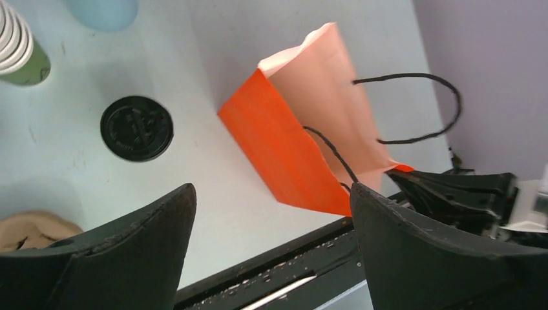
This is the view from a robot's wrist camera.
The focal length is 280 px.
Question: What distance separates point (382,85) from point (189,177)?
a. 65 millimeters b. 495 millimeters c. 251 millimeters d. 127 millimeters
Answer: b. 495 millimeters

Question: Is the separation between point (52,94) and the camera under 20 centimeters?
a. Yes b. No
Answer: b. No

